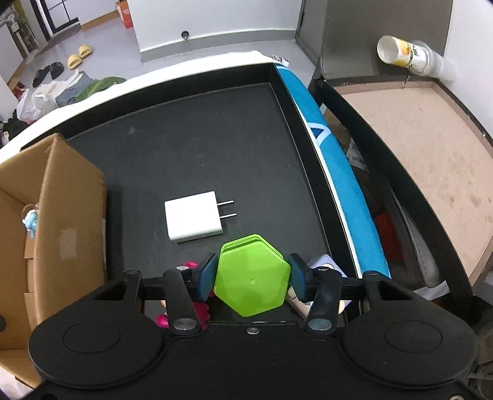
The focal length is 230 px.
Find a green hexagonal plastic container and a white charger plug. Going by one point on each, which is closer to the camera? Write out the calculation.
Green hexagonal plastic container: pixel (252, 277), depth ≈ 12.6 cm
White charger plug: pixel (192, 217), depth ≈ 19.4 cm
Depths: 12.6 < 19.4
Answer: green hexagonal plastic container
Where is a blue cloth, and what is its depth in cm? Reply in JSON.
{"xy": [368, 257], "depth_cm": 19.5}
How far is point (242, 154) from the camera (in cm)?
23.8
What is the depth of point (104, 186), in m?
0.188
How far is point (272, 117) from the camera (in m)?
0.255
